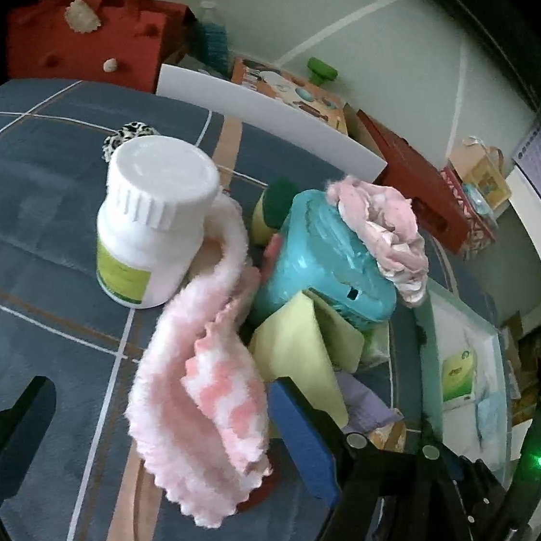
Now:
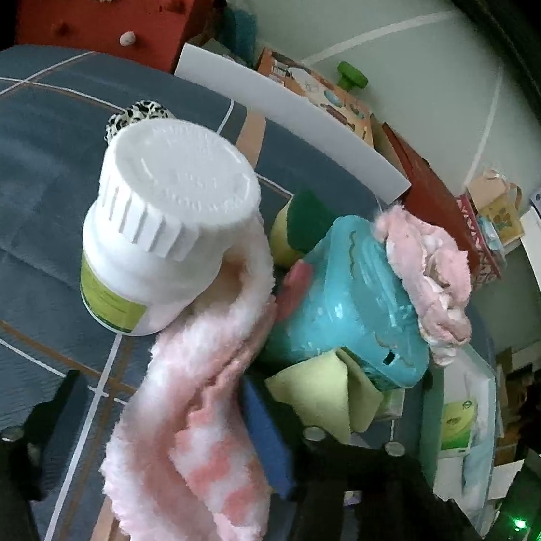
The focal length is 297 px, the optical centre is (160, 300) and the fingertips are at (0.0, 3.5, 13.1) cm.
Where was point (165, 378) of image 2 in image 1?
[170, 324]
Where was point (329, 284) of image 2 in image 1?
[291, 242]
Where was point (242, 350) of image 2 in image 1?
[231, 299]
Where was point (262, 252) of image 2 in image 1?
[235, 225]
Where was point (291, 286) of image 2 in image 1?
[269, 256]
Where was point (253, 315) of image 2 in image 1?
[234, 272]
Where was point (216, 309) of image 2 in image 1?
[204, 272]
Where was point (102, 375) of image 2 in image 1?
[121, 341]
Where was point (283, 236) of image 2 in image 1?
[260, 219]
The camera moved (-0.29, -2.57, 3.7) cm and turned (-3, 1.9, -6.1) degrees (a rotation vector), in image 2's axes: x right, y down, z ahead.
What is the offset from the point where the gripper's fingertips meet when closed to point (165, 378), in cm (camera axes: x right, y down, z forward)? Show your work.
In image 1: (170, 324)
Lens distortion: small
Without the rotation = (170, 324) rotated by (3, -1.9, 6.1) degrees = (158, 309)
Disparity in y = 309 - 378 = -69 px
Pixels from centre = 309 - 300 = 9 px
Depth = (focal length * move down - pixels from centre * move ahead) / disparity = (297 * (-2.57) - 9 * 3.7) / (-69) = (-763.29 - 33.3) / (-69) = -796.59 / (-69) = 11.5 cm
Right of the camera = (x - centre x) * depth / focal length = (165 - 160) * 11.5 / 297 = 0.2 cm
Down from the camera = (y - centre y) * depth / focal length = (378 - 300) * 11.5 / 297 = 3.0 cm
From the fingertips = (right, down, depth) - fingertips = (0.2, 3.0, 11.5) - (0.0, 3.5, 13.1) = (0.2, -0.5, -1.6) cm
Between the fingers? yes
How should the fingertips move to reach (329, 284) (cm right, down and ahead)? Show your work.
In image 1: (291, 242)
Lens distortion: too large to triangulate
Depth ~ 11.4 cm
Right of the camera ~ 7.4 cm
Down from the camera ~ -0.7 cm
From the fingertips = (right, down, depth) - fingertips = (7.4, -0.7, 11.4) - (0.0, 3.5, 13.1) = (7.4, -4.2, -1.7) cm
Between the fingers? no
